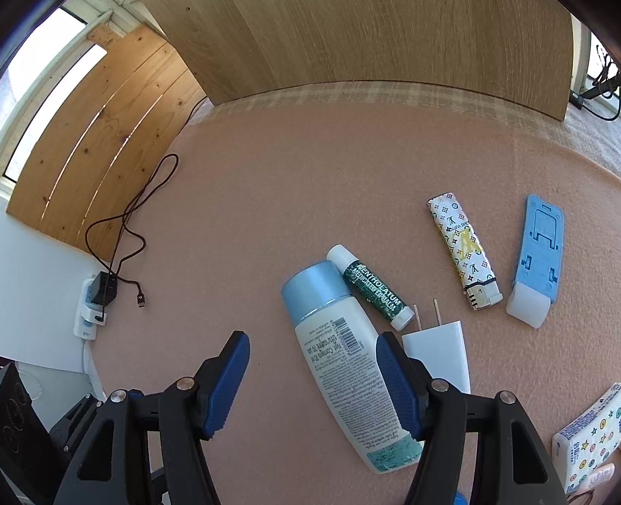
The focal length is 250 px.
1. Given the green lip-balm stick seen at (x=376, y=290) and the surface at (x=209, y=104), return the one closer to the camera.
the green lip-balm stick seen at (x=376, y=290)
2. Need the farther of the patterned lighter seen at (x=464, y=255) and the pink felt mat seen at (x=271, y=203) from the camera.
the pink felt mat
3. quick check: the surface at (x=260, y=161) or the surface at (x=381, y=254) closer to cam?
the surface at (x=381, y=254)
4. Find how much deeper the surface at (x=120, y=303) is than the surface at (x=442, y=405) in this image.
25.1 cm
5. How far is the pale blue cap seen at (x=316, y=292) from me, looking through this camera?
14.6 cm
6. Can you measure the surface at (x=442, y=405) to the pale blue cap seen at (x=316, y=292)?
9.9 cm
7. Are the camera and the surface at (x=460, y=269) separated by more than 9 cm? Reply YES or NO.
YES
